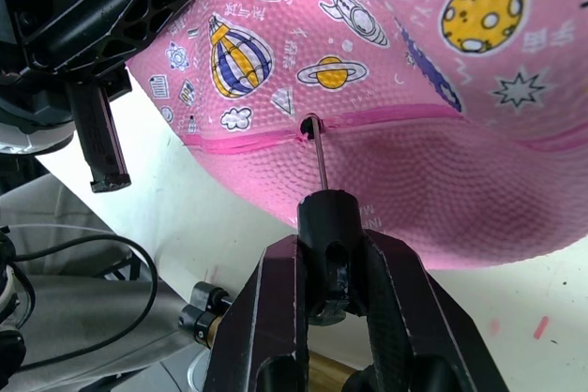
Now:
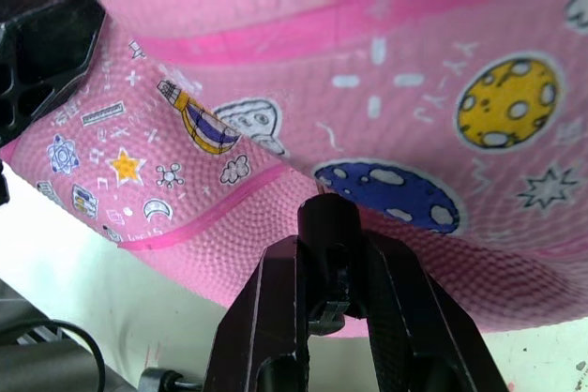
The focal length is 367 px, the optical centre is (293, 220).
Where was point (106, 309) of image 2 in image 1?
[174, 235]
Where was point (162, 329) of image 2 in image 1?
[220, 254]
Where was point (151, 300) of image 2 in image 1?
[213, 227]
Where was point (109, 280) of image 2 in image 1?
[179, 209]
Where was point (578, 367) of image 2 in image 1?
out of view
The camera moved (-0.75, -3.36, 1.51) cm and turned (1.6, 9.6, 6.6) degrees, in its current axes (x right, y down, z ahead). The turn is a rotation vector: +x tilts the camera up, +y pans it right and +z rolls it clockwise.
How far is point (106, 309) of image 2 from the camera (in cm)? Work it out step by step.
Match in image 1: (174, 235)
Lens distortion: small
With the camera's turn undone = (174, 235) rotated by (-1.6, -9.6, -6.6) degrees = (105, 265)
Parallax in y = 265 - 309 = -44 px
Pixels from centre = 265 - 220 = 45 px
Depth = (focal length * move down - pixels from centre * move ahead) / parallax = (367 * (-3.36) - 45 * 1.51) / (-44) = (-1233.12 - 67.95) / (-44) = -1301.07 / (-44) = 29.6 cm
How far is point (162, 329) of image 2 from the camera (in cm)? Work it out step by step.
Match in image 1: (220, 254)
Lens distortion: small
With the camera's turn undone = (220, 254) rotated by (-1.6, -9.6, -6.6) degrees = (158, 279)
Parallax in y = 279 - 329 = -50 px
Pixels from centre = 279 - 220 = 59 px
Depth = (focal length * move down - pixels from centre * move ahead) / parallax = (367 * (-3.36) - 59 * 1.51) / (-50) = (-1233.12 - 89.09) / (-50) = -1322.21 / (-50) = 26.4 cm
